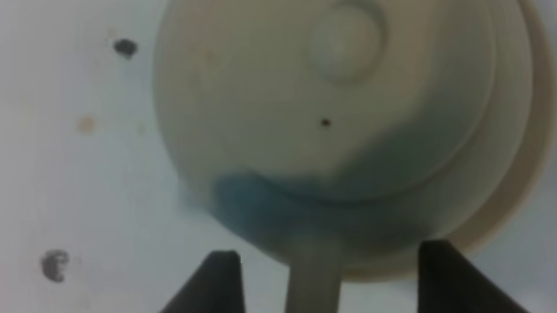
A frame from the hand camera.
Distance from the claw tips to the loop handle at (x=313, y=291) is estimated at 0.7 cm.
